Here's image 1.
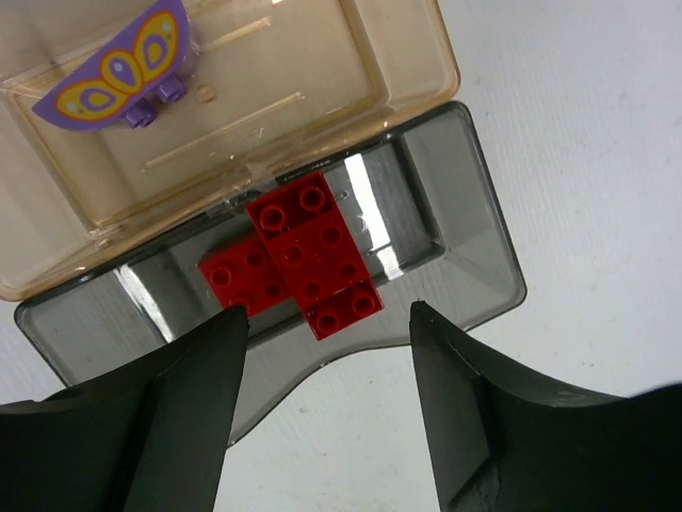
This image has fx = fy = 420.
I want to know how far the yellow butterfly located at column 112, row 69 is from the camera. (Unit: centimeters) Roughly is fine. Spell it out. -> Fourteen centimetres
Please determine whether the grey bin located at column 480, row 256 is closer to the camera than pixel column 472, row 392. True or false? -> False
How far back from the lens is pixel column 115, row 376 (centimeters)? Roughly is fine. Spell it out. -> Nine centimetres
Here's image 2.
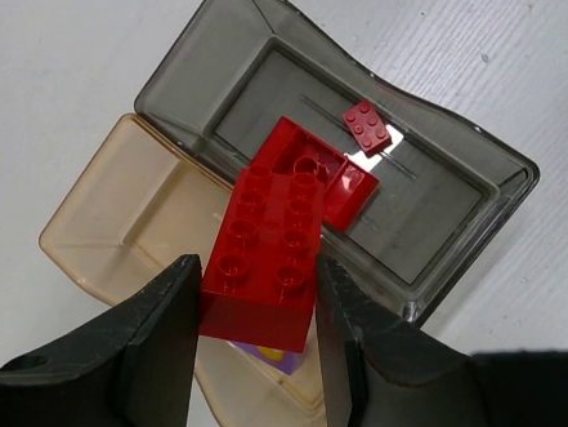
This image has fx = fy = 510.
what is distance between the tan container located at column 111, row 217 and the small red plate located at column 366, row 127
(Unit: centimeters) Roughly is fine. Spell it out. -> Fourteen centimetres
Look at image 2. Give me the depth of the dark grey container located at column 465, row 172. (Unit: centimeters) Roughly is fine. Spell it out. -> Twenty-five centimetres
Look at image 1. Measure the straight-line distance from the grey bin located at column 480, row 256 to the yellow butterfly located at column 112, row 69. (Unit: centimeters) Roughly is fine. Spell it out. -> Fifteen centimetres
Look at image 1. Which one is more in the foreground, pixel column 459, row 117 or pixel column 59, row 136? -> Pixel column 459, row 117
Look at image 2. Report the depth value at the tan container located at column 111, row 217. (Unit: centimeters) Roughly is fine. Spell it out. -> Twenty-seven centimetres
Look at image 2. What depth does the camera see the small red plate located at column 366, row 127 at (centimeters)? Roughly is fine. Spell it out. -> Twenty-six centimetres
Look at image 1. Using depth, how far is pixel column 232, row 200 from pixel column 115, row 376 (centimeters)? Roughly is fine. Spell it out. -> Eight centimetres
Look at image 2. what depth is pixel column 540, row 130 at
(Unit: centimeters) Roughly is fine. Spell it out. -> Twenty-four centimetres
